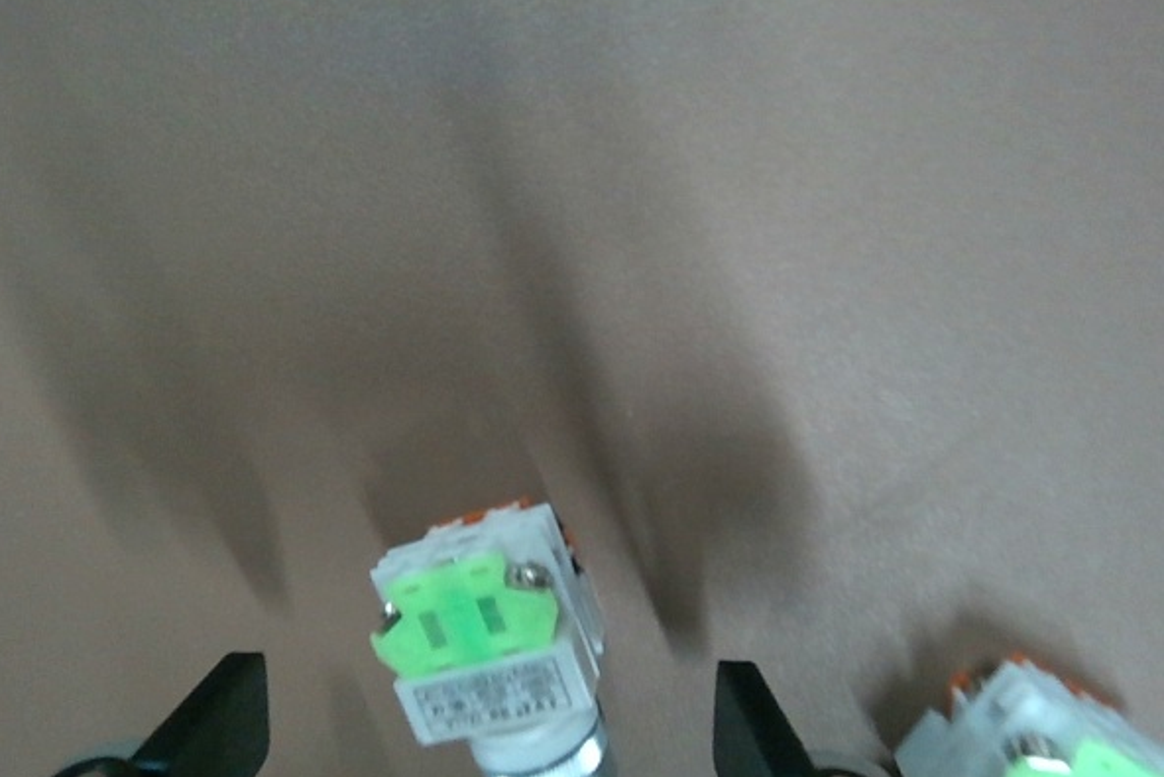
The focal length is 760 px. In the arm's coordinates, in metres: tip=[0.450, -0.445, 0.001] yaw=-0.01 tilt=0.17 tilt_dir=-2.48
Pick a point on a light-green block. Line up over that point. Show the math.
Light-green block: pixel (474, 610)
Where the gripper would land: (493, 705)
Error right in the image ≈ 0.003 m
Error up in the image ≈ 0.034 m
Image right, in the arm's axes = (cos(yaw), sin(yaw)) = (cos(-0.01), sin(-0.01)) = (1.000, -0.010)
Image up, in the arm's axes = (-sin(yaw), cos(yaw)) = (0.010, 1.000)
Move = error right × image right + error up × image up = 0.003 × (1.000, -0.010) + 0.034 × (0.010, 1.000) = (0.003, 0.034) m
New position = tip + move = (0.450, -0.445) + (0.003, 0.034) = (0.453, -0.411) m
Length of the move = √(0.003² + 0.034²) = 0.034 m
Lined up before the move (within 0.02 m)? 0.034 ≥ 0.02, so no
